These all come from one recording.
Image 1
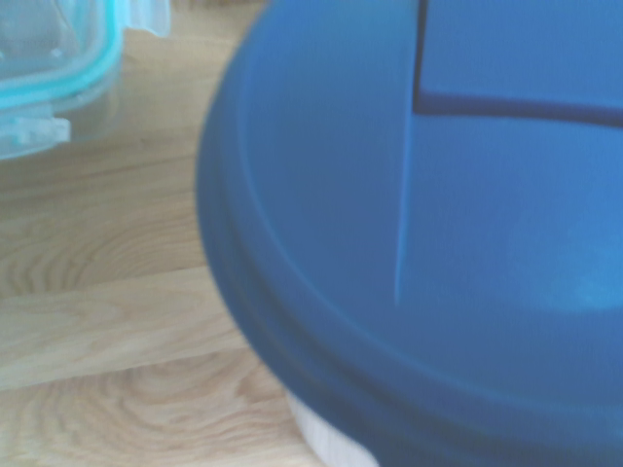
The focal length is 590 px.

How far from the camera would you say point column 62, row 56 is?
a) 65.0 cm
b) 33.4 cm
b
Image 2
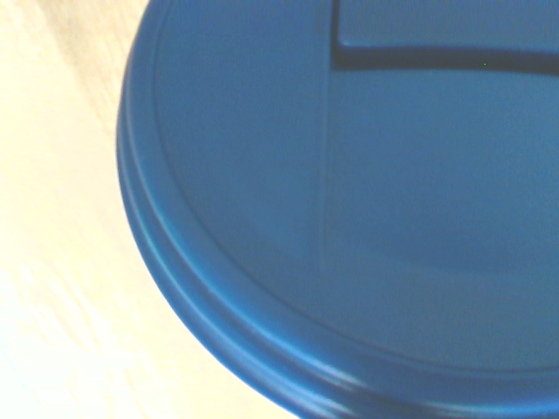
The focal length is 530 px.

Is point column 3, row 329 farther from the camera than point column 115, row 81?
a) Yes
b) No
a
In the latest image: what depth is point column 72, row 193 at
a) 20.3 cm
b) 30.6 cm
b
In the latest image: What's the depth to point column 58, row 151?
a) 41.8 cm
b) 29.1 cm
b
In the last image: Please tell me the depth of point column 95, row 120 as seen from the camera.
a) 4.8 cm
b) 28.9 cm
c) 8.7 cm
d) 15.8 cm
b
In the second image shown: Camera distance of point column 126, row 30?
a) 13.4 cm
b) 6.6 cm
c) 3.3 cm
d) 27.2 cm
d
